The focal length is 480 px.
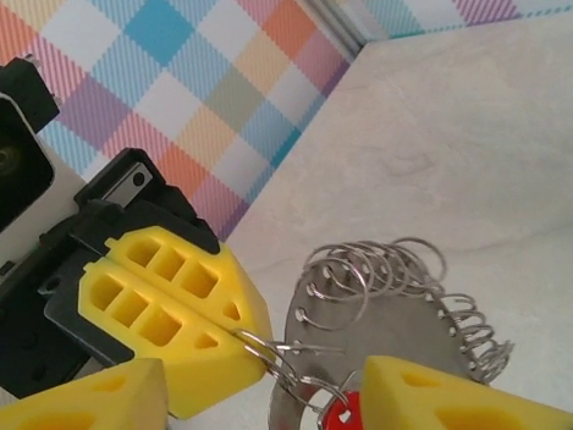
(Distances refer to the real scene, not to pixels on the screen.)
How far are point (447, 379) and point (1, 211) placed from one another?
5.46 inches

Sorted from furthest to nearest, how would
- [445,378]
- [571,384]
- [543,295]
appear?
[543,295] > [571,384] > [445,378]

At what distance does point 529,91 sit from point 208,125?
0.50 m

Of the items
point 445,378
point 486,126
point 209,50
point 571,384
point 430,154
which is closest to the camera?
point 445,378

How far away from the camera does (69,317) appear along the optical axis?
14.5 cm

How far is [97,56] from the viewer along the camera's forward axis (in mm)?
723

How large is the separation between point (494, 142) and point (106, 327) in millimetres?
510

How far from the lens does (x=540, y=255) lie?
43.6cm

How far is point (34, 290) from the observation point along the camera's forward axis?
0.532 feet

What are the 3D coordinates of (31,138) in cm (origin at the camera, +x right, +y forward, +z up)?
(-8.1, 14.5, 2.4)

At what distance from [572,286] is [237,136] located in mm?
604

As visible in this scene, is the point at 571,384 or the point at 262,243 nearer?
the point at 571,384

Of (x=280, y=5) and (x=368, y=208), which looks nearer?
(x=368, y=208)

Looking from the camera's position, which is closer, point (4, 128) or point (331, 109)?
point (4, 128)

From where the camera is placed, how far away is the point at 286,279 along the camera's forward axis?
658 mm

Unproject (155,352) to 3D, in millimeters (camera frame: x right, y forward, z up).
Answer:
(-38, 137, -40)

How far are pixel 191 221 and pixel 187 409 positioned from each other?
0.299 ft

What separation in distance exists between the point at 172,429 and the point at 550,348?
47.4 cm

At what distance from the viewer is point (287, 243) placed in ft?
2.31

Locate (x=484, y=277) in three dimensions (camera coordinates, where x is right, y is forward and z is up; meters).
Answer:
(0.183, 0.460, -0.058)

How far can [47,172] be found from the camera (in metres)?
0.16

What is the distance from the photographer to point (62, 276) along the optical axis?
0.16 m

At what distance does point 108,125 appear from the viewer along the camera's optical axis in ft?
2.47
